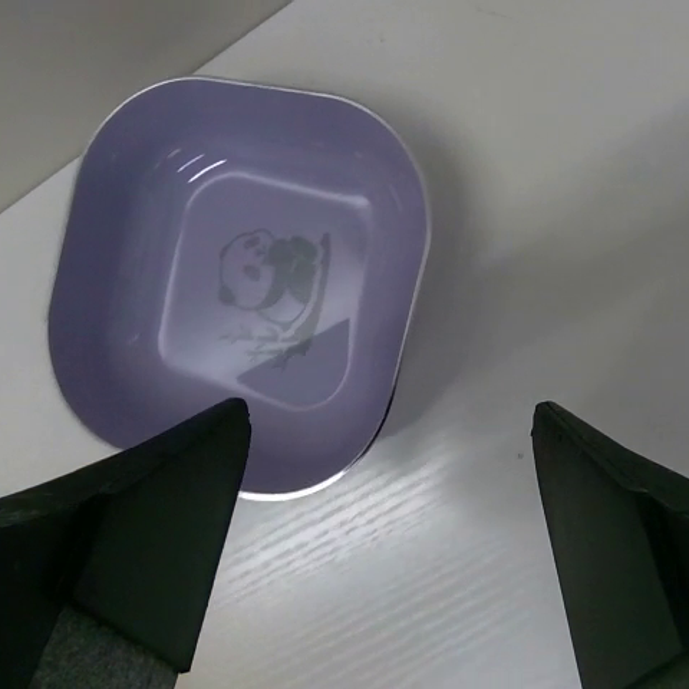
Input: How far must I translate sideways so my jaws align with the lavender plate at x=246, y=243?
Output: 6.2 centimeters to the left.
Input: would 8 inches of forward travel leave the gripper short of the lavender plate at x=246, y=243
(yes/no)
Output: No.
